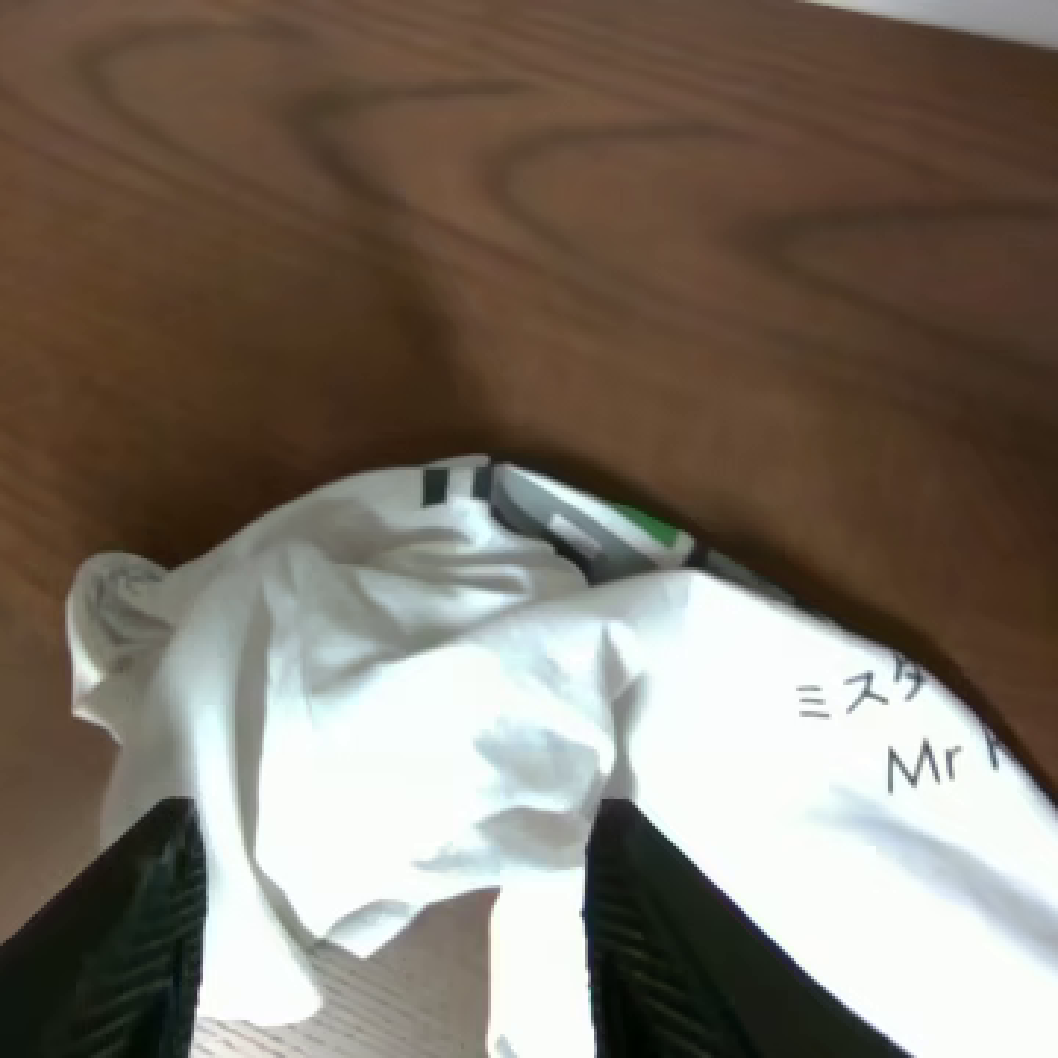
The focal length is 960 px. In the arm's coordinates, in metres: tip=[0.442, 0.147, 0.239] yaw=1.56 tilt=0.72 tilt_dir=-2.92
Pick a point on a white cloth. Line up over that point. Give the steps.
White cloth: at (421, 671)
Where the gripper would land: (527, 816)
Error right in the picture ~ -0.027 m
Error up in the picture ~ 0.040 m
Picture right, in the arm's axes = (cos(yaw), sin(yaw)) = (cos(1.56), sin(1.56)) = (0.011, 1.000)
Picture up, in the arm's axes = (-sin(yaw), cos(yaw)) = (-1.000, 0.011)
Move = error right * picture right + error up * picture up = -0.027 * (0.011, 1.000) + 0.040 * (-1.000, 0.011) = (-0.040, -0.027) m
New position = tip + move = (0.442, 0.147) + (-0.040, -0.027) = (0.402, 0.120) m
Distance to move = sqrt((-0.040)**2 + (-0.027)**2) = 0.048 m
Already lined up (within 0.02 m)? 0.048 >= 0.02, so no
